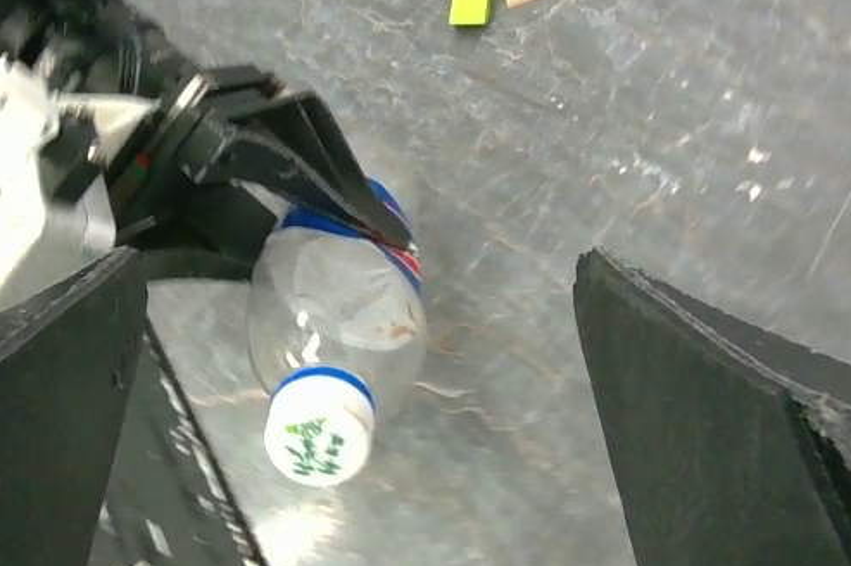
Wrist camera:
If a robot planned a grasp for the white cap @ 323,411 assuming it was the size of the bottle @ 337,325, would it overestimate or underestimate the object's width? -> Overestimate
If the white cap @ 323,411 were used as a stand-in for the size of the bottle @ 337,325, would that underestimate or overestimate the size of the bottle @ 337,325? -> Underestimate
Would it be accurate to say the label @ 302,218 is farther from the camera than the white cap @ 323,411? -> Yes
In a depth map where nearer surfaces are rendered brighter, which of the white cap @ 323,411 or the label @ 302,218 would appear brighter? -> The white cap
